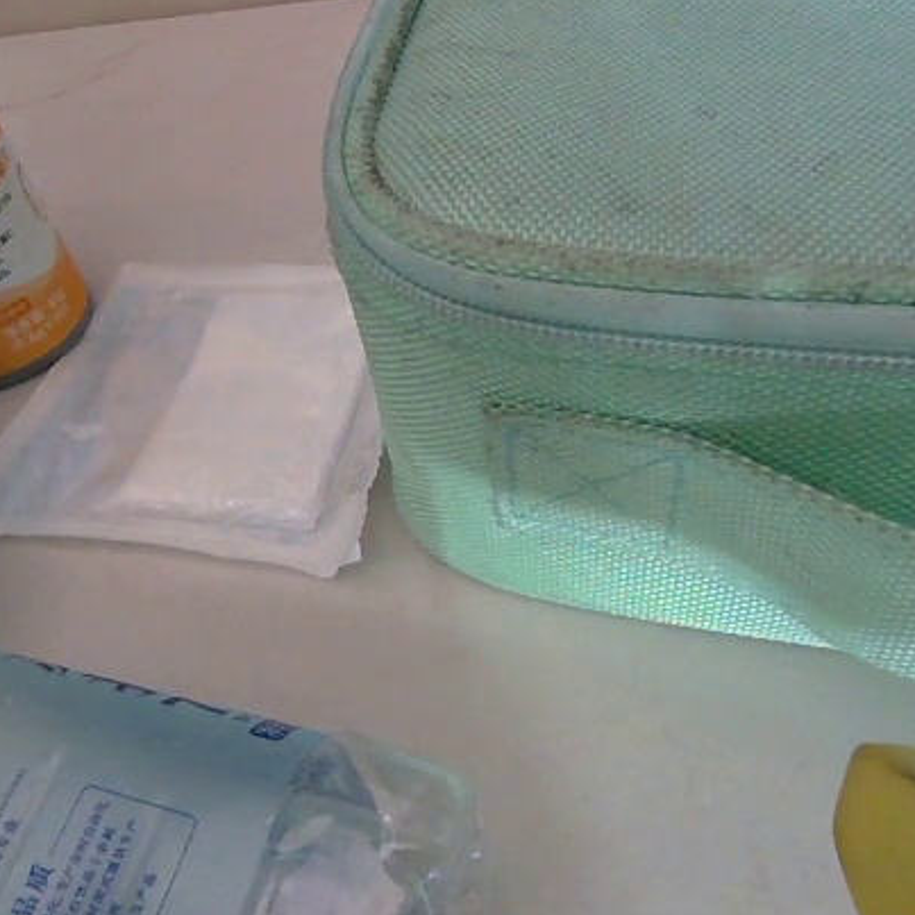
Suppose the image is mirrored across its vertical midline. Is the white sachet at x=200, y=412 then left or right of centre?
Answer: right
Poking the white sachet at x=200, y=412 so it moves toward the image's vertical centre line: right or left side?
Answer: left
